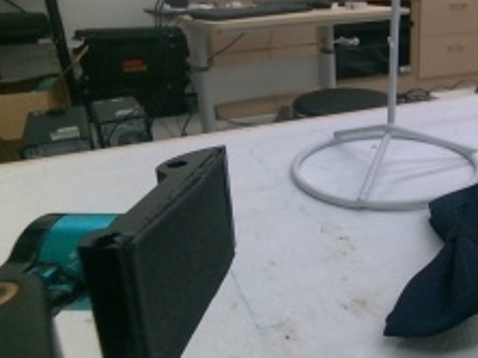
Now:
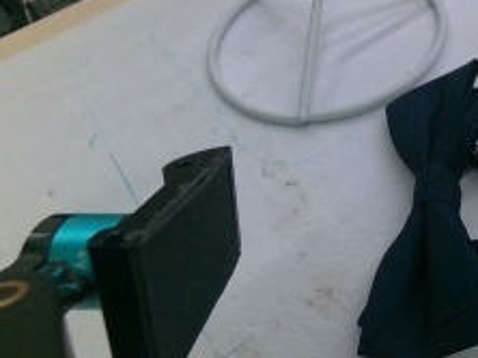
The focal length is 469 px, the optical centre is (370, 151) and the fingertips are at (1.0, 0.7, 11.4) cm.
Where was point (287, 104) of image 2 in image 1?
[349, 195]
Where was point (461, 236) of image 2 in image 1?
out of view
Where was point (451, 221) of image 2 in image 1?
[475, 247]
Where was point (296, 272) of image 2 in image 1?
[336, 287]
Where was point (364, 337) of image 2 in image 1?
[391, 320]
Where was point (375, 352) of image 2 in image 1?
[398, 331]
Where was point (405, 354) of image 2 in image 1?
[425, 329]
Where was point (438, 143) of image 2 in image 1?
[469, 212]
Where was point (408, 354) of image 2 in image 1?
[427, 329]
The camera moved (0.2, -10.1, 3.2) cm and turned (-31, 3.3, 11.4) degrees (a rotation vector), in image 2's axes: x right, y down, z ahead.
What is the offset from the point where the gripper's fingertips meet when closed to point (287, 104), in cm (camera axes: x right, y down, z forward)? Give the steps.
Same point in image 1: (349, 195)
Lens distortion: small
Without the rotation = (349, 195) rotated by (31, -3.3, -11.4) degrees = (300, -66)
Disparity in y = -66 - 104 = -170 px
Pixels from centre = -66 - 151 = -217 px
Depth = (focal length * move down - pixels from centre * move ahead) / disparity = (469 * (-10.1) - (-217) * 3.2) / (-170) = (-4736.9 - (-694.4)) / (-170) = -4042.5 / (-170) = 23.8 cm
Right of the camera = (x - centre x) * depth / focal length = (287 - 370) * 23.8 / 469 = -4.2 cm
Down from the camera = (y - centre y) * depth / focal length = (104 - 151) * 23.8 / 469 = -2.4 cm
From the fingertips = (right, down, depth) - fingertips = (-4.2, -2.4, 23.8) - (1.0, 0.7, 11.4) = (-5.2, -3.1, 12.4) cm
Between the fingers? no
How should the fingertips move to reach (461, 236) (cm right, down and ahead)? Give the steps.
Same point in image 1: out of view, so can't triangulate
Estimated depth: about 15.9 cm
Right of the camera = (x - centre x) * depth / focal length = (461 - 370) * 15.9 / 469 = 3.1 cm
Down from the camera = (y - centre y) * depth / focal length = (236 - 151) * 15.9 / 469 = 2.9 cm
From the fingertips = (right, down, depth) - fingertips = (3.1, 2.9, 15.9) - (1.0, 0.7, 11.4) = (2.1, 2.2, 4.5) cm
Between the fingers? no
